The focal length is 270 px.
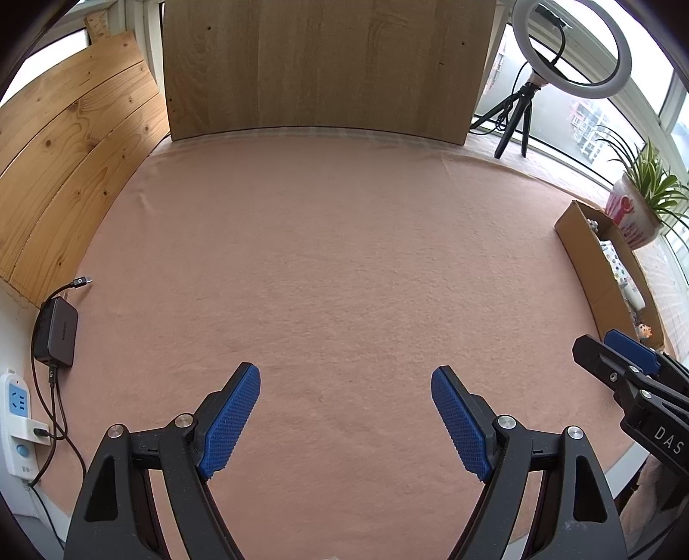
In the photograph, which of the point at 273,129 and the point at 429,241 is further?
the point at 273,129

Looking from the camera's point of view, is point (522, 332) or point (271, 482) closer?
point (271, 482)

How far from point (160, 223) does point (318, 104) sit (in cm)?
30.3

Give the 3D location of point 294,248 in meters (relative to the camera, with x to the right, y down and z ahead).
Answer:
(-0.048, -0.042, 0.243)

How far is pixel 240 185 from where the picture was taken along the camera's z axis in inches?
11.23

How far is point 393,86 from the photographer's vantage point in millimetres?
330

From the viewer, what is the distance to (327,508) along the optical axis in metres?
0.138

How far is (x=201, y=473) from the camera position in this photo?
5.3 centimetres

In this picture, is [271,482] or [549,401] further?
[549,401]

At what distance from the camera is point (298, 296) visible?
21.9cm

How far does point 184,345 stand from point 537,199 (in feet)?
1.802

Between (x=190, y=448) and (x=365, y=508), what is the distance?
145mm

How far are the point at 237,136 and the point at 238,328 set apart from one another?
33.6 centimetres

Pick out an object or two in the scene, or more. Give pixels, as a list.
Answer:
- tall wooden board (318, 64)
- power strip (17, 422)
- black charger (56, 331)
- box (578, 267)

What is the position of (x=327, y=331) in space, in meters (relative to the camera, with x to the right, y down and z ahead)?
(-0.014, 0.029, 0.206)

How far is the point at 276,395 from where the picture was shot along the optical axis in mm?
176

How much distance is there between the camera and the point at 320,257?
0.241 meters

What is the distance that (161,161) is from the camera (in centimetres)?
31.1
